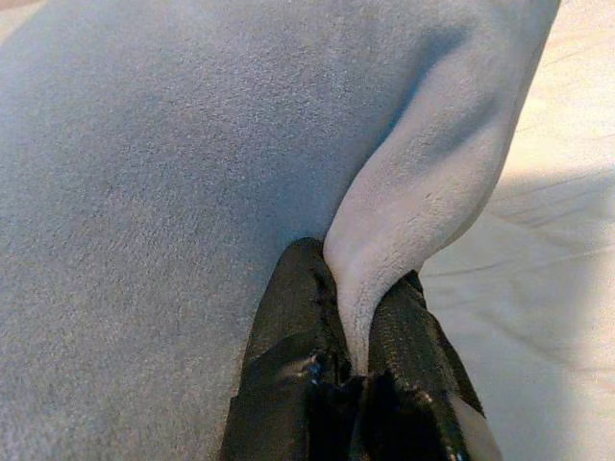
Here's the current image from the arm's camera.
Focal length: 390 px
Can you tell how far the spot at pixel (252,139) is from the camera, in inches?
4
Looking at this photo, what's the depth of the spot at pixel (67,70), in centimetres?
10
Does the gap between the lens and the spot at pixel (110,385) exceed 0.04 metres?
yep
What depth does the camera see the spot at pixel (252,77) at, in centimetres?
9
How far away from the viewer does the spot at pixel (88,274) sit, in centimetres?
8
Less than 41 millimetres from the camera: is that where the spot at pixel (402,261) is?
nope
